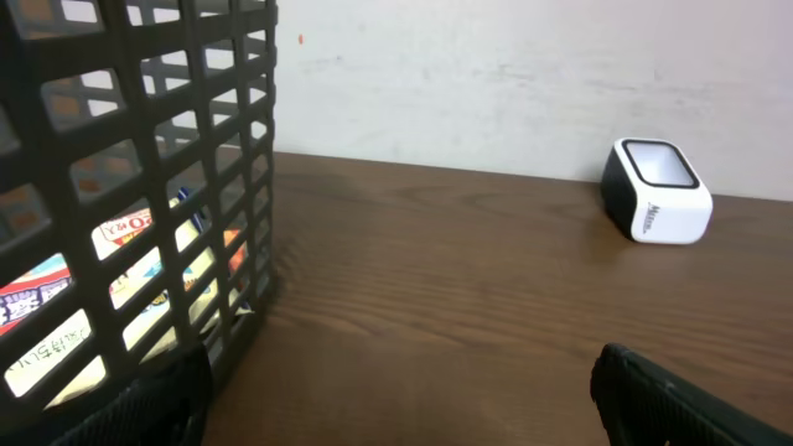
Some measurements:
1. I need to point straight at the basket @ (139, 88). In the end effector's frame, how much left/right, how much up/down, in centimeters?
The sideways and vertical offset from the gripper's axis to the basket @ (139, 88) is 8.5 centimeters to the left and 5.4 centimeters up.
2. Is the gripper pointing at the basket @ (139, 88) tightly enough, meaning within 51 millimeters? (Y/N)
N
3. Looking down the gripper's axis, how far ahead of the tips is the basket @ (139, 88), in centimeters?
In the gripper's forward direction, the gap from the tips to the basket @ (139, 88) measures 6.7 centimeters.
